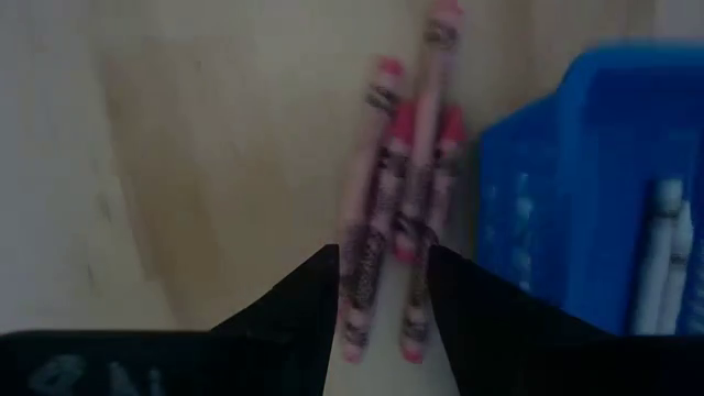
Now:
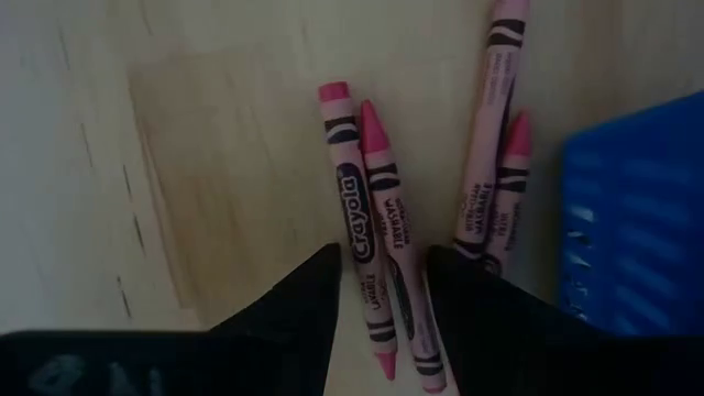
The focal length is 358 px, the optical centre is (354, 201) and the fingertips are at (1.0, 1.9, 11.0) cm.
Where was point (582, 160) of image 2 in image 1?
[498, 145]
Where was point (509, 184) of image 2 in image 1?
[443, 165]
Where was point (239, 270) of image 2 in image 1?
[204, 243]
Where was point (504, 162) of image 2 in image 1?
[440, 146]
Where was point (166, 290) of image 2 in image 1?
[132, 264]
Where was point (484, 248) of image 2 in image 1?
[423, 221]
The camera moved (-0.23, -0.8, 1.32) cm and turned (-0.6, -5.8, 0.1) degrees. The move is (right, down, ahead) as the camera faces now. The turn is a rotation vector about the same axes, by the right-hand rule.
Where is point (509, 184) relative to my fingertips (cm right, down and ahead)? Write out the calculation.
Same point in image 1: (443, 165)
Lens distortion: small
Corrected for the turn = (443, 165) rotated by (0.6, 5.8, -0.1) degrees = (483, 160)
Disparity in x = 483 - 509 = -26 px
Pixels from centre = 483 - 354 = 129 px
Depth = (focal length × move right - pixels from centre × move ahead) / disparity = (358 × (-0.23) - 129 × 1.32) / (-26) = (-82.34 - 170.28) / (-26) = -252.62 / (-26) = 9.7 cm
Right of the camera = (x - centre x) × depth / focal length = (509 - 354) × 9.7 / 358 = 4.2 cm
Down from the camera = (y - centre y) × depth / focal length = (184 - 201) × 9.7 / 358 = -0.5 cm
From the fingertips = (right, down, depth) - fingertips = (4.2, -0.5, 9.7) - (1.0, 1.9, 11.0) = (3.2, -2.4, -1.3) cm
Between the fingers? no
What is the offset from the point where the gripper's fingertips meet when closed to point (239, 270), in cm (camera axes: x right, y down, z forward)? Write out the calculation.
Same point in image 1: (204, 243)
Lens distortion: small
Corrected for the turn = (204, 243) rotated by (0.6, 5.8, -0.1) degrees = (245, 238)
Disparity in y = 238 - 270 = -32 px
Pixels from centre = 238 - 201 = 37 px
Depth = (focal length × move down - pixels from centre × move ahead) / disparity = (358 × (-0.8) - 37 × 1.32) / (-32) = (-286.4 - 48.84) / (-32) = -335.24 / (-32) = 10.5 cm
Right of the camera = (x - centre x) × depth / focal length = (239 - 354) × 10.5 / 358 = -3.4 cm
Down from the camera = (y - centre y) × depth / focal length = (270 - 201) × 10.5 / 358 = 2.0 cm
From the fingertips = (right, down, depth) - fingertips = (-3.4, 2.0, 10.5) - (1.0, 1.9, 11.0) = (-4.4, 0.1, -0.5) cm
Between the fingers? maybe
